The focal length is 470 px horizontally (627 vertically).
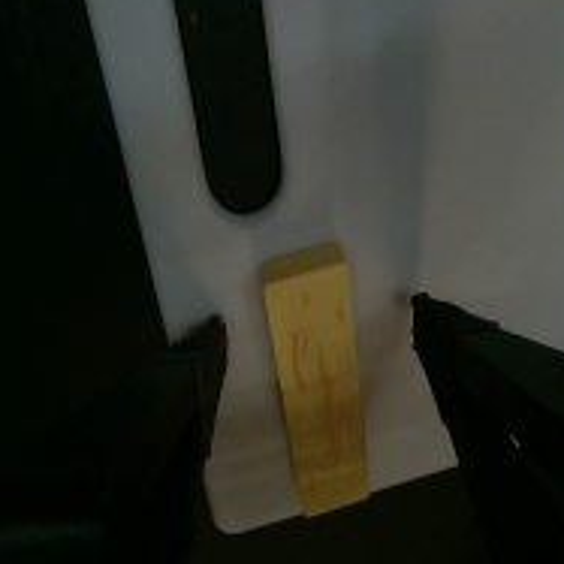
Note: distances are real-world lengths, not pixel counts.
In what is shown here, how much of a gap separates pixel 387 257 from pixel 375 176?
0.021 m

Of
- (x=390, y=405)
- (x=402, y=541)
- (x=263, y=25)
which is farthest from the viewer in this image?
(x=402, y=541)

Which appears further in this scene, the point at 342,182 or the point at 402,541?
the point at 402,541

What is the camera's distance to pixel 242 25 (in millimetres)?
119

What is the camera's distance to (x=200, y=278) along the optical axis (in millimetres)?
145

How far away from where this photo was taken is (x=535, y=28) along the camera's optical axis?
0.412ft

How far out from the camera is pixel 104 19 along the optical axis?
0.116 meters

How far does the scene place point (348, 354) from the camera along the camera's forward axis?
0.144 m

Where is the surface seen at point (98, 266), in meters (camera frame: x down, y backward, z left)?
(-0.003, -0.140, 0.054)

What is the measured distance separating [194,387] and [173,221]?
40mm

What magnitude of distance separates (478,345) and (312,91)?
0.215 feet

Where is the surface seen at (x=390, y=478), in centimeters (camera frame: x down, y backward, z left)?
(5.8, -18.4, -4.3)

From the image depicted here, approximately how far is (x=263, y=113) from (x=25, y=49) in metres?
0.060

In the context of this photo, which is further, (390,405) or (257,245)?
(390,405)

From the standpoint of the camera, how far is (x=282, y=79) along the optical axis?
0.410 ft

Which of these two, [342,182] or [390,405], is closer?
[342,182]

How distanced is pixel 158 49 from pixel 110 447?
76 millimetres

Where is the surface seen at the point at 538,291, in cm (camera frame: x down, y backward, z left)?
(0.2, -15.9, -8.9)

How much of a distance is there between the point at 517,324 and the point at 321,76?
9.8 cm

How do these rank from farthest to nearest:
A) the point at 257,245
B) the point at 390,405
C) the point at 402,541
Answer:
the point at 402,541 > the point at 390,405 > the point at 257,245

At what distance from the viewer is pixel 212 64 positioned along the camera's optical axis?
4.81 inches

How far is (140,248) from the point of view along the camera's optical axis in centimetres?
13.9

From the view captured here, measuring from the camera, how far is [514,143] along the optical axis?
5.42 inches
